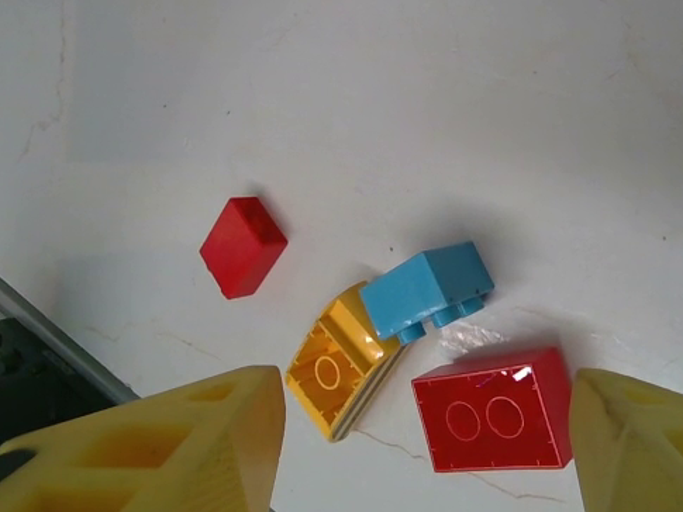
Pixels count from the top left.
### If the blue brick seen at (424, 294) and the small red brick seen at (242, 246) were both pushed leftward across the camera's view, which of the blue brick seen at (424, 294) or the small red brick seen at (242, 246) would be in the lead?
the small red brick

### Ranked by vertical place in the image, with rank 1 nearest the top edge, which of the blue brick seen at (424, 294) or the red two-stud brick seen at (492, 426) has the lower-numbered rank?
the blue brick

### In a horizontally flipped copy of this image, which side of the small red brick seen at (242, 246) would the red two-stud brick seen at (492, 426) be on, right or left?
left

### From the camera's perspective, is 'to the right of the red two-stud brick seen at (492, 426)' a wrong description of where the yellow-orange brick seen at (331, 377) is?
yes

